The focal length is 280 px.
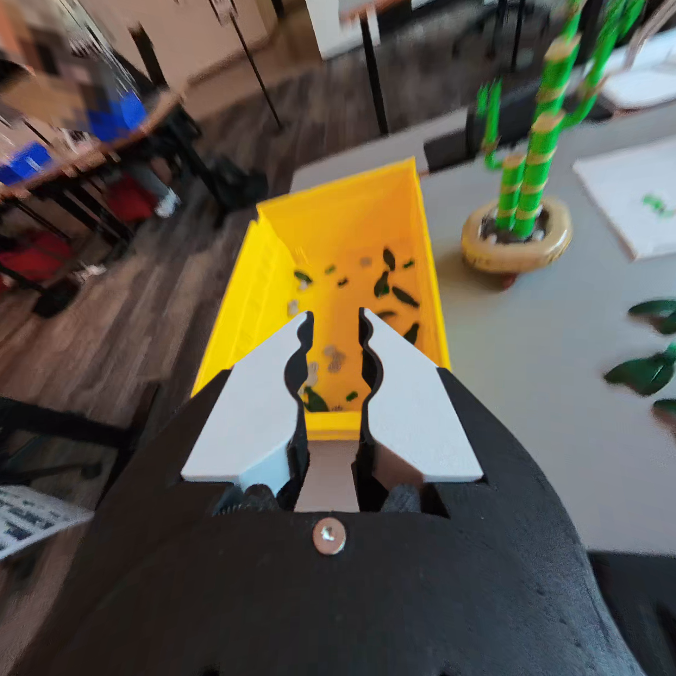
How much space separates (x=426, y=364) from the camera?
3.77 inches

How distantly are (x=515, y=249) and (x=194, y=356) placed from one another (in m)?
1.54

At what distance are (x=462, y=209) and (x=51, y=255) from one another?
3588mm

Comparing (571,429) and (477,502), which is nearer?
(477,502)

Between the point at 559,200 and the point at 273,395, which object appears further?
the point at 559,200

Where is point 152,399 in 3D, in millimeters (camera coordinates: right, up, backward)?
(-927, -309, -1416)

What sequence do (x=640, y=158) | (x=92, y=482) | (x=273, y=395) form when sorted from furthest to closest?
1. (x=92, y=482)
2. (x=640, y=158)
3. (x=273, y=395)

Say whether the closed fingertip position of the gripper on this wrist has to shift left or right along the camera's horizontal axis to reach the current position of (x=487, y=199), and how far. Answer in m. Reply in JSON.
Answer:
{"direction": "right", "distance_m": 0.210}

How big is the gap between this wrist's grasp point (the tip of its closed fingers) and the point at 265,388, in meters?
0.08

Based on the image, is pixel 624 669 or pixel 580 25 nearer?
pixel 624 669

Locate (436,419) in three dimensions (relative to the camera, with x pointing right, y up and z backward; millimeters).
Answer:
(27, -22, -76)

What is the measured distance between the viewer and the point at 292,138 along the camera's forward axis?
258.7cm

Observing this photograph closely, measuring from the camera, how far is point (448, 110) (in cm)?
194.8

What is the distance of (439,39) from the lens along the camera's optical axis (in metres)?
2.67

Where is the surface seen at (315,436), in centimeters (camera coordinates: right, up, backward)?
(-2.1, -9.1, -26.2)

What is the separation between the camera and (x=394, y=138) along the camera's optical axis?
0.57 m

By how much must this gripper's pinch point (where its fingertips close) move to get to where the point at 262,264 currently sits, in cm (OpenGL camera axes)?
(-9.9, 8.3, -22.0)

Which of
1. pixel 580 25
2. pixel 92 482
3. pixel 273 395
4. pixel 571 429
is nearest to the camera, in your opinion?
pixel 273 395

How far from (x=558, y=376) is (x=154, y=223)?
3.17m

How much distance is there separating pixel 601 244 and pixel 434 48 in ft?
11.37

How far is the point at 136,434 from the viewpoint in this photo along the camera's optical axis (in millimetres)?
1315

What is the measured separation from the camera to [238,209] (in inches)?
86.73

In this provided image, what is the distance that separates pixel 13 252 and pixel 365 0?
3331mm

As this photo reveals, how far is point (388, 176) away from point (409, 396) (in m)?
0.33

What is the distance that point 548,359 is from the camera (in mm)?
265

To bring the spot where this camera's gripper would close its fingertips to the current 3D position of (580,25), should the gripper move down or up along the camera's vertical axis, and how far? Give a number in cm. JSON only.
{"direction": "up", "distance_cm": 152.0}

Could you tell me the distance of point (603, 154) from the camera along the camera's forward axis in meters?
0.37
